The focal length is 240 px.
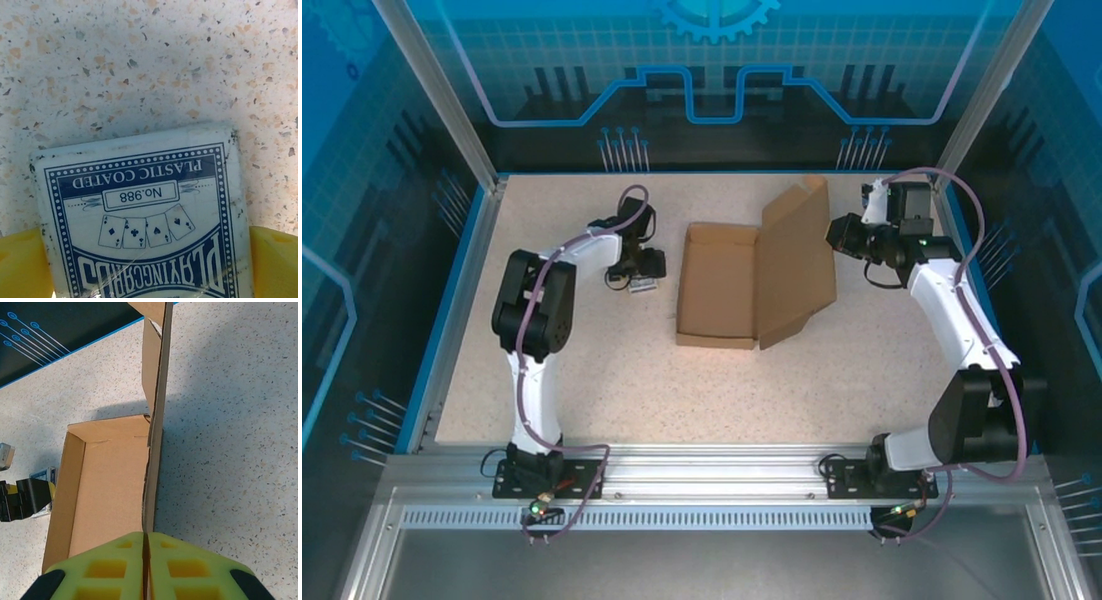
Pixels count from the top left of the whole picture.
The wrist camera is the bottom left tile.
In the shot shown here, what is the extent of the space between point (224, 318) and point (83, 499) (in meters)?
0.359

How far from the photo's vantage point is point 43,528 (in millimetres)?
458

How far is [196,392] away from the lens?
0.350m

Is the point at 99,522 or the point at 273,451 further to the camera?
the point at 99,522

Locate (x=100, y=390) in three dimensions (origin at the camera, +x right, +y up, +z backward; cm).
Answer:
(-9.3, 11.8, -46.6)

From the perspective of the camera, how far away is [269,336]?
31.3 cm

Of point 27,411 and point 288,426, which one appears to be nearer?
point 288,426

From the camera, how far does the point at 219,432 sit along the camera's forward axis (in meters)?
0.317

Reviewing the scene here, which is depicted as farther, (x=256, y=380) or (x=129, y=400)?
(x=129, y=400)

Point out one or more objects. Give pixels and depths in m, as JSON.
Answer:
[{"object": "lid", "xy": [157, 395], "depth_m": 0.100}, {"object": "box", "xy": [107, 488], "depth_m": 0.394}, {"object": "table", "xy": [253, 457], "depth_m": 0.286}]

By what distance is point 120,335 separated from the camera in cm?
47.6

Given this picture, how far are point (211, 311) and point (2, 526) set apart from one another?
0.595m

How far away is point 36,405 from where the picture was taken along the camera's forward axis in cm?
58.6

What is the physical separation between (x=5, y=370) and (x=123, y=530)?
1.942ft

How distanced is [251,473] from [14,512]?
35.6cm

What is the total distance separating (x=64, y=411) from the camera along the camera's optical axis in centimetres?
51.4

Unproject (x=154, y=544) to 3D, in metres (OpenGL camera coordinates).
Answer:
(0.002, -0.030, -0.078)

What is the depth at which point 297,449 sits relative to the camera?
0.866ft
